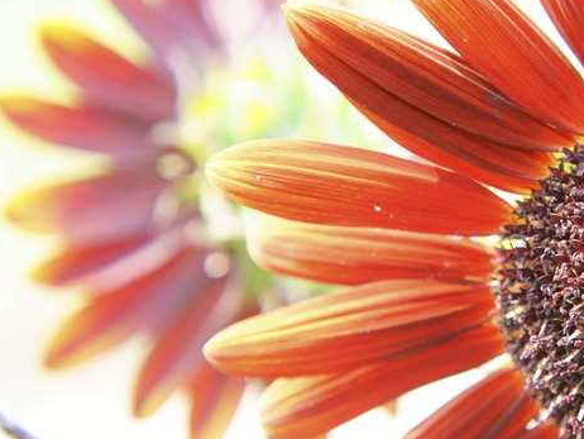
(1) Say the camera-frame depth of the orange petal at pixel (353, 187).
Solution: about 16.3 cm
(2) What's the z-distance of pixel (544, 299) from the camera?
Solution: about 16.9 cm
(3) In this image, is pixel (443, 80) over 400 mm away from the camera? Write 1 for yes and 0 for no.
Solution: 0
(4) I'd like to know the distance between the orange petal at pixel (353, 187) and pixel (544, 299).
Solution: about 2.8 cm
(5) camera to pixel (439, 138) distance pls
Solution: about 16.7 cm
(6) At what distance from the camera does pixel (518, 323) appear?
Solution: about 17.4 cm
